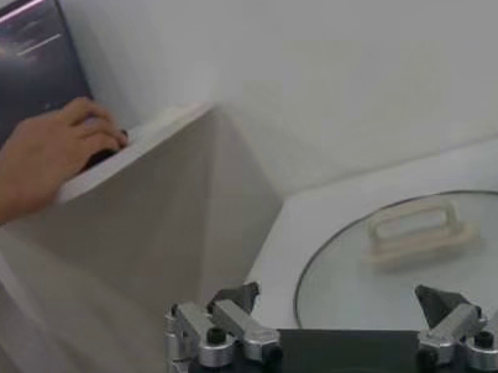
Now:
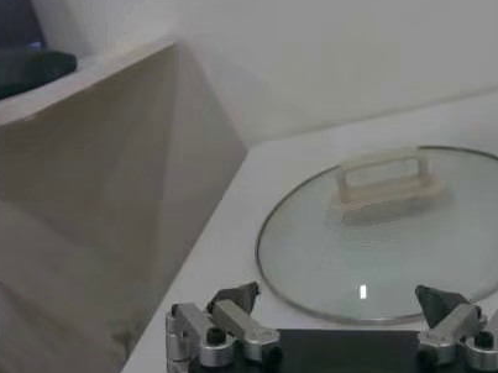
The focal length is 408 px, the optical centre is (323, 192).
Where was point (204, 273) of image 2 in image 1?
hidden
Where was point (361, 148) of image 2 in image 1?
[391, 195]
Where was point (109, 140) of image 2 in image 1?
[154, 198]
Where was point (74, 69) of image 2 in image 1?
[125, 145]
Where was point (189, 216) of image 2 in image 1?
[230, 267]
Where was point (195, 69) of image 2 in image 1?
[231, 129]
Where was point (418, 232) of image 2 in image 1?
[451, 281]
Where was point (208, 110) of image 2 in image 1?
[244, 166]
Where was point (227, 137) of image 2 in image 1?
[263, 190]
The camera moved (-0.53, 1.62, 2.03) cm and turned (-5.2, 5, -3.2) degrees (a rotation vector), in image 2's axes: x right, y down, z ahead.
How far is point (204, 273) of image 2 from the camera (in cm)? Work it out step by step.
Match in image 1: hidden, so can't triangulate
Depth ≈ 39.8 cm
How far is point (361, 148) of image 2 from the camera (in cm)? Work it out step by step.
Match in image 1: (391, 195)
Lens distortion: small
Without the rotation = (391, 195) rotated by (5.2, -5, 3.2) degrees = (356, 161)
Parallax in y = 161 - 148 = 13 px
Pixels from centre = 161 - 192 = -31 px
Depth = (focal length · move down - pixels from centre · move ahead) / parallax = (408 · 1.62 - (-31) · 2.03) / 13 = (660.96 - (-62.93)) / 13 = 723.89 / 13 = 55.7 cm
